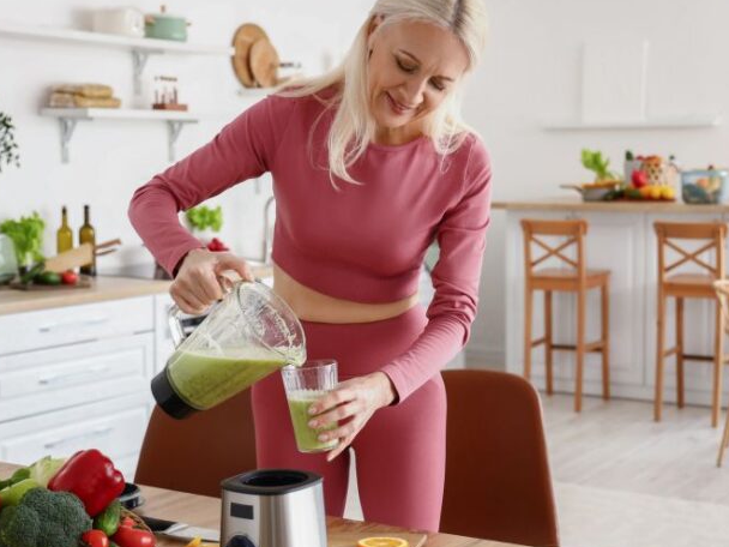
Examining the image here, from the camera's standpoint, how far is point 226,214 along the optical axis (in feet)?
18.2

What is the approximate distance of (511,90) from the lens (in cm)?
694

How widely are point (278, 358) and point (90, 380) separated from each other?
2.69 m

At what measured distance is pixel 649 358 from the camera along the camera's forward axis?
5.83 metres

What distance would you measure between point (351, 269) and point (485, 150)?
29 cm

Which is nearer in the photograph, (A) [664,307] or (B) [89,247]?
(B) [89,247]

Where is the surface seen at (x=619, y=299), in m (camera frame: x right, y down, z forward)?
(1.26, 0.13, 5.89)

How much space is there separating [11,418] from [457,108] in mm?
2332

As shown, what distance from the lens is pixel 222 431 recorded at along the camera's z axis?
212 cm

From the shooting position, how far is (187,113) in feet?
16.5

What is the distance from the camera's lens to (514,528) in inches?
79.8

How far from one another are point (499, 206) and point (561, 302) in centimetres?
59

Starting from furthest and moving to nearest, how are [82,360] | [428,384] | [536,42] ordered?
[536,42] → [82,360] → [428,384]

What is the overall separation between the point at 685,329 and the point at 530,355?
2.55 ft

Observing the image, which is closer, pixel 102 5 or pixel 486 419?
pixel 486 419

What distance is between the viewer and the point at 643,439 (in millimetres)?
5148

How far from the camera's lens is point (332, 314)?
1870 mm

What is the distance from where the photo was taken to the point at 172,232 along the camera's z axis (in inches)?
67.7

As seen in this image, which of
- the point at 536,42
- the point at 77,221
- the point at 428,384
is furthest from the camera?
the point at 536,42

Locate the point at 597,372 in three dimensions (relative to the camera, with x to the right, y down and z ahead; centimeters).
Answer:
(117, 50, 601)

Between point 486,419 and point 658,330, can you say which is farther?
point 658,330

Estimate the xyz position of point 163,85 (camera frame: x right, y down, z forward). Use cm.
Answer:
(-86, -81, 513)

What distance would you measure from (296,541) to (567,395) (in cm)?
494
